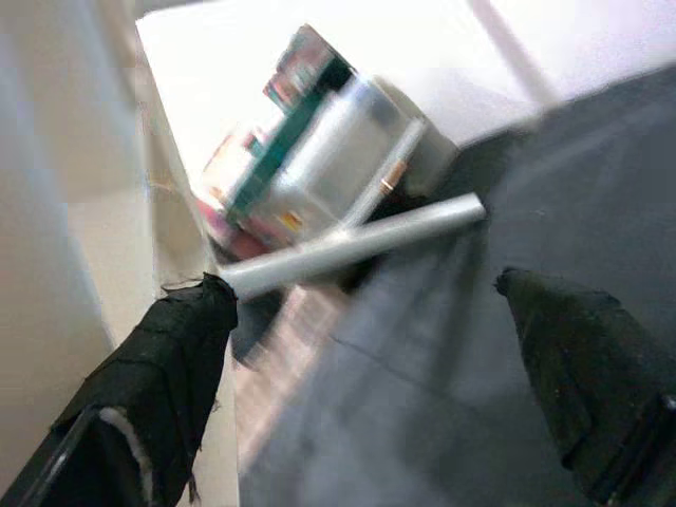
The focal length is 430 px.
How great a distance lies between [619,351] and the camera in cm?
6.6

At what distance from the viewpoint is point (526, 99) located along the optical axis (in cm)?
65.3

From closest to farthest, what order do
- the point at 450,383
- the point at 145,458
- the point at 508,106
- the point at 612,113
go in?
the point at 145,458, the point at 450,383, the point at 612,113, the point at 508,106

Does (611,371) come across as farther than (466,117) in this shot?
No

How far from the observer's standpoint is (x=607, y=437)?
0.223ft

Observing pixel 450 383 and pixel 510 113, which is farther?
pixel 510 113

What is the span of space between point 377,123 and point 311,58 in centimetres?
17.5

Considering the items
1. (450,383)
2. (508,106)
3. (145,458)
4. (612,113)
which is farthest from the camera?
(508,106)

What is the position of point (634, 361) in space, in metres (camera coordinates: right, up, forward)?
(0.045, -0.016, 0.064)

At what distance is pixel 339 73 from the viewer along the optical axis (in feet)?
2.674

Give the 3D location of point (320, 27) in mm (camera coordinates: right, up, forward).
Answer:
(-32, 413, 779)

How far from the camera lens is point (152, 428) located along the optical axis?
65 mm

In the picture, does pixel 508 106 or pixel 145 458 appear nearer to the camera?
pixel 145 458

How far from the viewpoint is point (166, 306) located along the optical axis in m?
0.079

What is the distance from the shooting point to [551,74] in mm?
591

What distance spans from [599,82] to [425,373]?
0.441m

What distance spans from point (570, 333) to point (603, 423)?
0.051 feet

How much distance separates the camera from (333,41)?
0.789 meters

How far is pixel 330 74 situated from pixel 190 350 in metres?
0.835

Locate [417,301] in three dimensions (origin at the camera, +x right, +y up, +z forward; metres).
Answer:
(0.115, -0.071, 0.620)

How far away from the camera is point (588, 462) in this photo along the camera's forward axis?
2.85 inches

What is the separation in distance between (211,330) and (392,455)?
434 millimetres

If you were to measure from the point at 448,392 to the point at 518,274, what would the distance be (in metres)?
0.380
